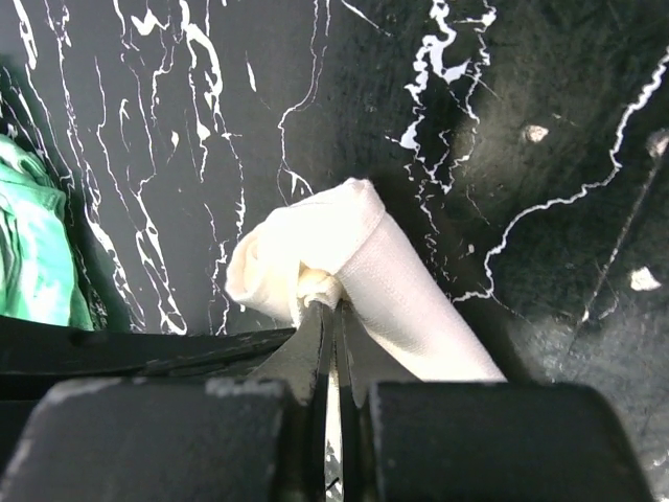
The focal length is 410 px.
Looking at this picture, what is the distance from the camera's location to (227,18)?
0.148m

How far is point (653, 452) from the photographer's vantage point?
125 millimetres

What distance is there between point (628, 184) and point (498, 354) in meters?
0.068

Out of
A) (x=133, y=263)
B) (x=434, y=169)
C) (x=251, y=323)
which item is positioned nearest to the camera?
(x=434, y=169)

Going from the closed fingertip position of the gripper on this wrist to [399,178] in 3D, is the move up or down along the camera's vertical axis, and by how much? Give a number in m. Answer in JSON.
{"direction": "up", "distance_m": 0.045}

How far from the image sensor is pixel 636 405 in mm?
123

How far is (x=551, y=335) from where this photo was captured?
0.129 meters

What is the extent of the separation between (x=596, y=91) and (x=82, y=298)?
1.176 feet

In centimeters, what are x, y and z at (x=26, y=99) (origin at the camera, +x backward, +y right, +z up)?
(-25.5, -19.6, 9.8)

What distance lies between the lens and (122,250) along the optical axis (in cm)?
26.2

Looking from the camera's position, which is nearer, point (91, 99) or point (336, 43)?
point (336, 43)

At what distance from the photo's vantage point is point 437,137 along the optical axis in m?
0.124

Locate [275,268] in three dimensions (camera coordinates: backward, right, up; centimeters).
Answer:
(-14.1, -2.2, -0.4)

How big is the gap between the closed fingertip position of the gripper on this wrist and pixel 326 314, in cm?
2.4

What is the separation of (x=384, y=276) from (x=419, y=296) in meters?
0.014

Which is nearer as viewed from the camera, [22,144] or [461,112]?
[461,112]

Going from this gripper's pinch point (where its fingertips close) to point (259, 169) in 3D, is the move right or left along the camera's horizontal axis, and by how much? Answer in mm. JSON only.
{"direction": "left", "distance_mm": 31}

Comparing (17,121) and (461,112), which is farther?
(17,121)

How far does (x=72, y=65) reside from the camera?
213 millimetres

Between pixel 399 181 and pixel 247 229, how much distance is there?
3.21 inches

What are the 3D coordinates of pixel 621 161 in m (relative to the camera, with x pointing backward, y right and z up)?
(-0.101, 0.071, 0.023)

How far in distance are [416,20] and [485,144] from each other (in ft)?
0.131

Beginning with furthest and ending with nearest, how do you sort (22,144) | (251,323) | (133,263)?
(22,144) → (133,263) → (251,323)

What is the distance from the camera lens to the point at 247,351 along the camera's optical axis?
13.5 cm

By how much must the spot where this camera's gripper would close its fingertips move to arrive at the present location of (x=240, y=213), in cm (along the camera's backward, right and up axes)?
(-3.7, -4.3, 3.8)

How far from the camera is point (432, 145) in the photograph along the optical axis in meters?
0.126

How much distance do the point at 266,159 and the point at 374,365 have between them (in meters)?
0.107
